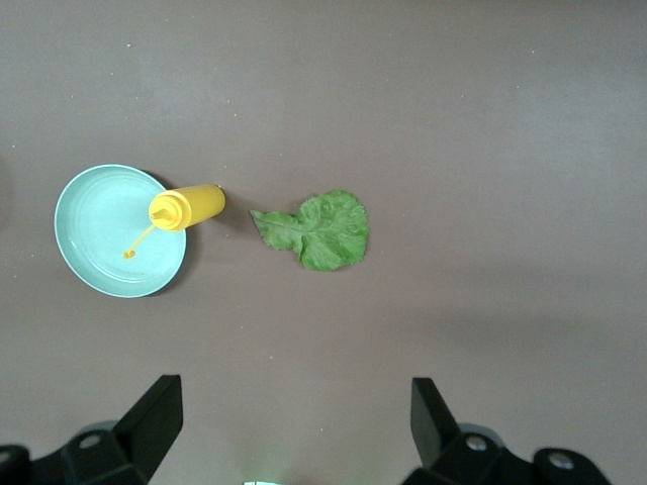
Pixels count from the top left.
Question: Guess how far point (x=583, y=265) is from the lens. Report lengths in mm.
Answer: Looks like 555 mm.

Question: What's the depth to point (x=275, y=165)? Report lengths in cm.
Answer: About 55.5 cm.

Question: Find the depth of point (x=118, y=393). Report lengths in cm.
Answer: Roughly 65.3 cm from the viewpoint.

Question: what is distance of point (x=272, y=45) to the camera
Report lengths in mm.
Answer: Approximately 521 mm.

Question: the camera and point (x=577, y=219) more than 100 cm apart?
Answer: nope

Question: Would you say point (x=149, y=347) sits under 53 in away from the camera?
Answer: yep

